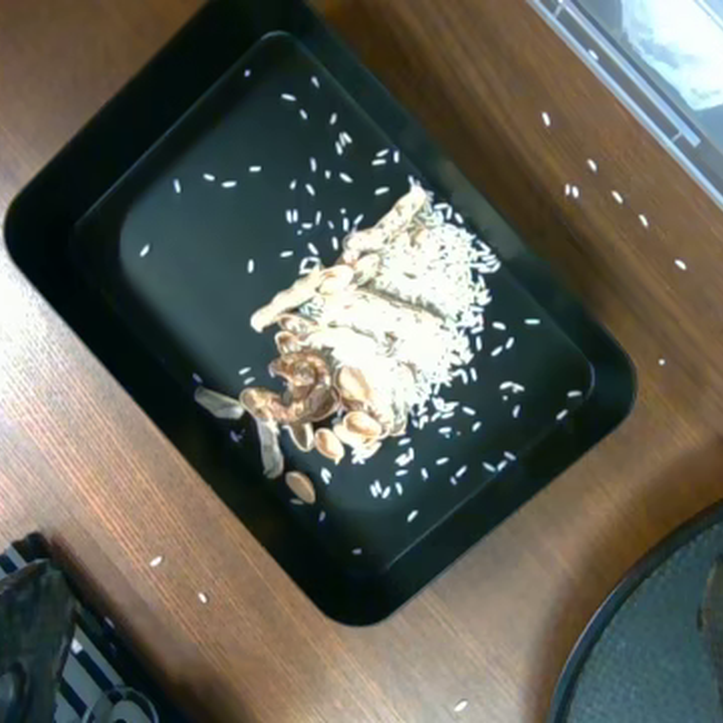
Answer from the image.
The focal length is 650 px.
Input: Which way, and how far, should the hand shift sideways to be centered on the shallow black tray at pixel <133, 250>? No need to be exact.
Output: Left: 5 in
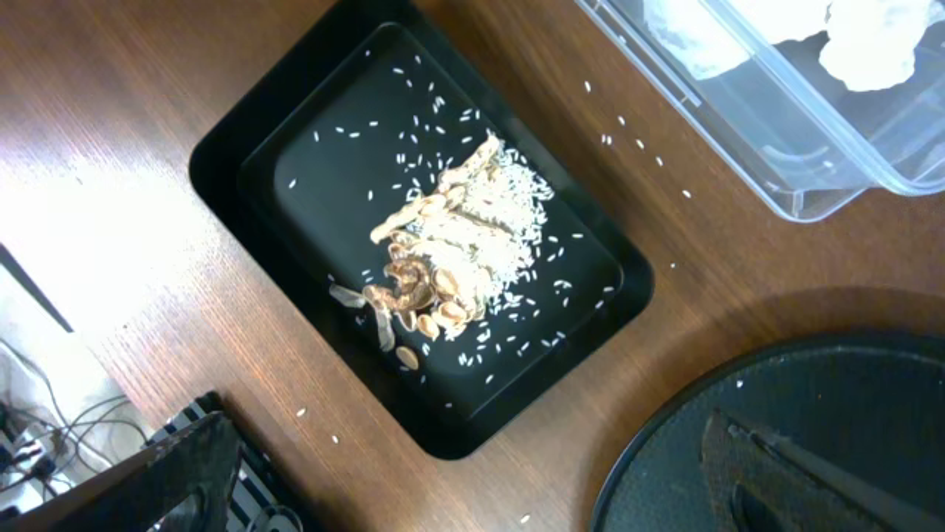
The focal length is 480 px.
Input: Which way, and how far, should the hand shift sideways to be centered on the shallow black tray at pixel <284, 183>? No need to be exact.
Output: Left: 5 in
